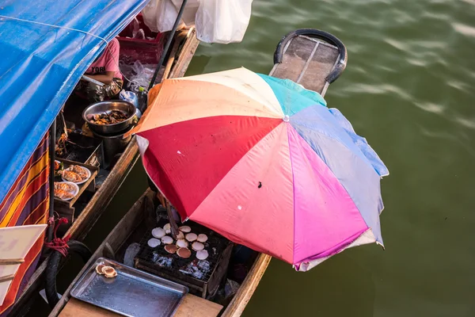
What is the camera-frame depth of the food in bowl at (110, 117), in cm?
524.2
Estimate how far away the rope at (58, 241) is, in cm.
410.9
